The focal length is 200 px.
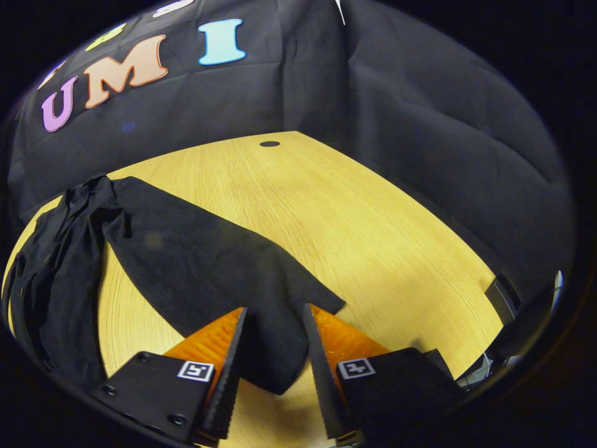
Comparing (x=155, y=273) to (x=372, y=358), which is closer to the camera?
(x=372, y=358)

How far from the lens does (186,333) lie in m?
0.12

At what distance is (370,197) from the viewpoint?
30.6cm

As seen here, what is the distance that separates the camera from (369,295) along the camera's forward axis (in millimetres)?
168

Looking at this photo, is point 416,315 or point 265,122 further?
point 265,122

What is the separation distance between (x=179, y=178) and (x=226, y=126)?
41.9cm

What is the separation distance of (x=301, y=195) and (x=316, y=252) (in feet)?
0.39

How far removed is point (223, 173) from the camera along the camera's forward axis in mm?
345

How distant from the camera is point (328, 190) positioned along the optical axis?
31.2cm

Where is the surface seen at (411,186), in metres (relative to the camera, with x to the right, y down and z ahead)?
(0.426, -0.165, 0.678)

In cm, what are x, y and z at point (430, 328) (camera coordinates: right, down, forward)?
(12.9, 10.3, 13.6)

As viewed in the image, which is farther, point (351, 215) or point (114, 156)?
point (114, 156)

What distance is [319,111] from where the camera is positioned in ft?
2.24

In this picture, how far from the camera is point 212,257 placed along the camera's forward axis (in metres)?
0.19

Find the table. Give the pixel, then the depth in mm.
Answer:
(375, 236), 234 mm

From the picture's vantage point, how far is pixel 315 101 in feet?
2.13

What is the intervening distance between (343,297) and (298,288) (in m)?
0.04

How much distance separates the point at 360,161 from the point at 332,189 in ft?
1.98
